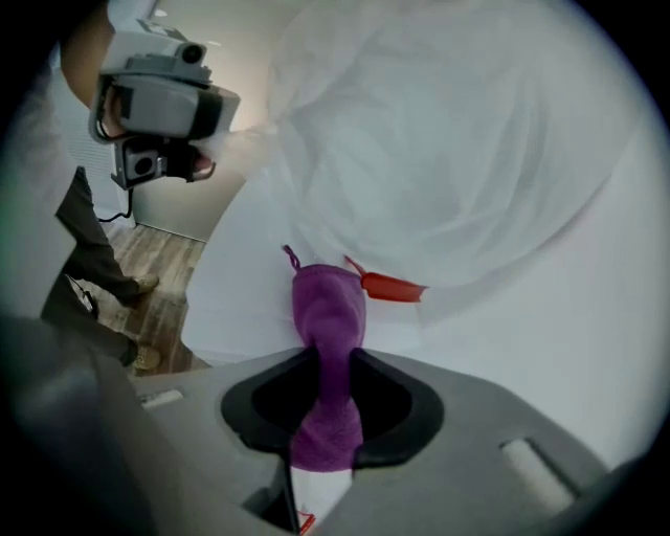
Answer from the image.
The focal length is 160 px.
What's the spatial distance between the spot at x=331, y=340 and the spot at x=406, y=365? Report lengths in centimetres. 4.8 cm
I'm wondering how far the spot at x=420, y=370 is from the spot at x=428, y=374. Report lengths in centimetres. 0.6 cm
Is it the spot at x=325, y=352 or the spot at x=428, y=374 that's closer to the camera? the spot at x=428, y=374
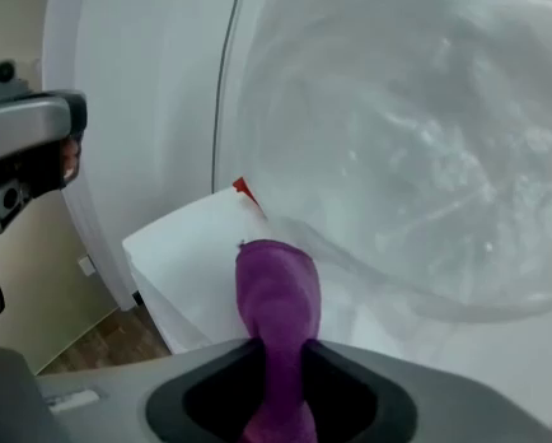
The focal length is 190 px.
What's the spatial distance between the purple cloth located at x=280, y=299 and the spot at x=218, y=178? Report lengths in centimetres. 39.6 cm
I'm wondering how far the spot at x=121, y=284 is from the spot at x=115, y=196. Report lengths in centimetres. 42.0 cm
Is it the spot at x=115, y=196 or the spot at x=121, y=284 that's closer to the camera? the spot at x=115, y=196
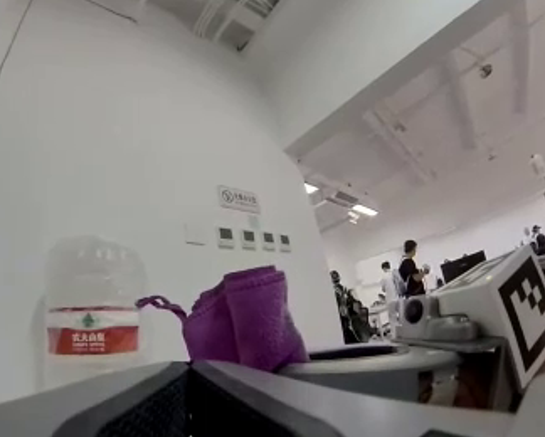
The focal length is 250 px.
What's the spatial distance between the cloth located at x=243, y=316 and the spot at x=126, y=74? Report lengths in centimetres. 138.9 cm
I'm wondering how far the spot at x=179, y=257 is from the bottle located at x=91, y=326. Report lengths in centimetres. 49.1 cm
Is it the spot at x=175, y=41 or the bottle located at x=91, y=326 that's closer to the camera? the bottle located at x=91, y=326
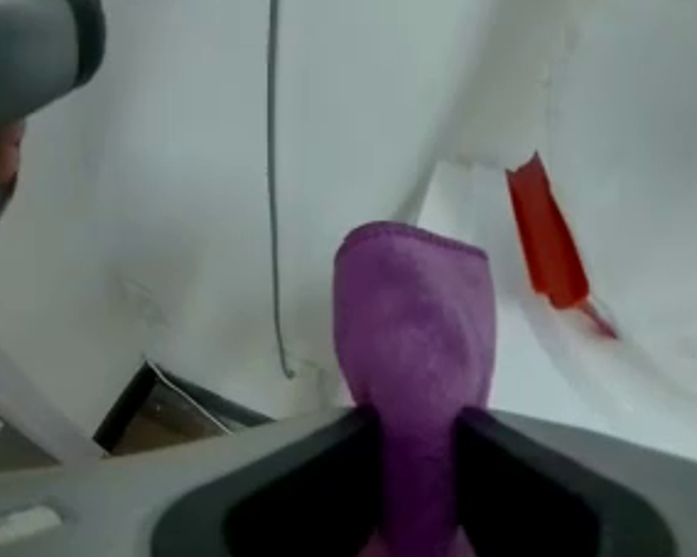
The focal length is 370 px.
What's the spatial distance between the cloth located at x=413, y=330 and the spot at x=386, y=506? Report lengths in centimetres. 5.5 cm
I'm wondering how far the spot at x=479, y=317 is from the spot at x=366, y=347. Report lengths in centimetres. 3.8 cm
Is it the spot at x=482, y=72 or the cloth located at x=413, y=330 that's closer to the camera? the cloth located at x=413, y=330
